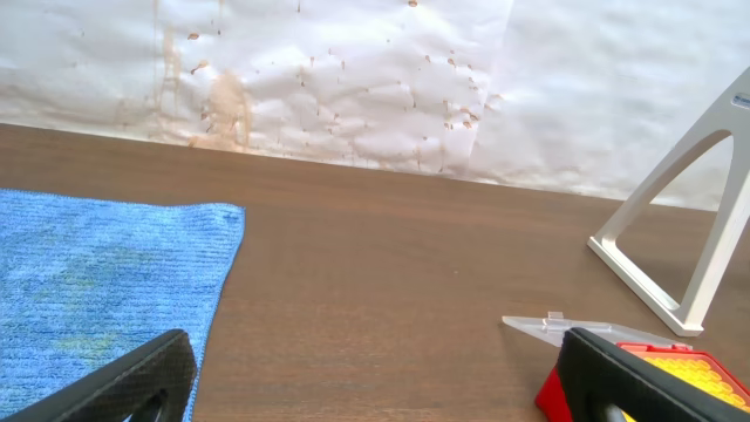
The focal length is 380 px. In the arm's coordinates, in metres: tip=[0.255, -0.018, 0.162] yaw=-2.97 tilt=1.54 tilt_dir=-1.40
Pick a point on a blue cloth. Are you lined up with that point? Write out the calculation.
Blue cloth: pixel (115, 265)
Going straight down, the gripper lands: below the picture
Error right in the picture ≈ -0.215 m
Error up in the picture ≈ 0.198 m
Picture right, in the arm's axes = (cos(yaw), sin(yaw)) = (cos(-2.97), sin(-2.97)) = (-0.985, -0.171)
Picture up, in the arm's axes = (-sin(yaw), cos(yaw)) = (0.171, -0.985)
Move = error right × picture right + error up × picture up = -0.215 × (-0.985, -0.171) + 0.198 × (0.171, -0.985) = (0.246, -0.158) m
Goal = tip + move = (0.255, -0.018) + (0.246, -0.158) = (0.501, -0.176) m
Length of the move = √(0.246² + (-0.158)²) = 0.292 m
Lined up (within 0.02 m)? 0.292 ≥ 0.02, so no
